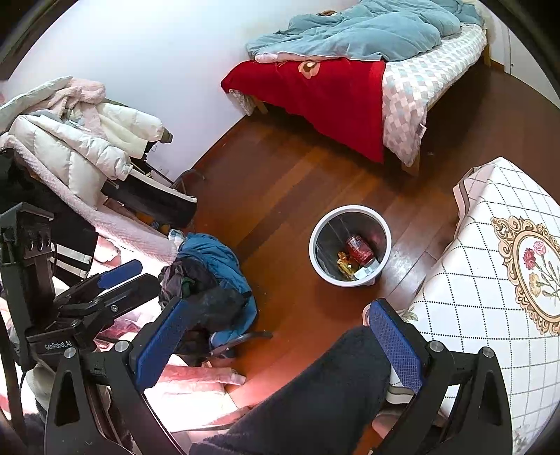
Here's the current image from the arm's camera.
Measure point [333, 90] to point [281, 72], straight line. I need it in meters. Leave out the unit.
0.365
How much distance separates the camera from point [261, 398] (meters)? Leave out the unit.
0.731
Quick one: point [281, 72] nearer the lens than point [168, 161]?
Yes
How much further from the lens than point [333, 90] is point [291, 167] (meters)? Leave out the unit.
0.478
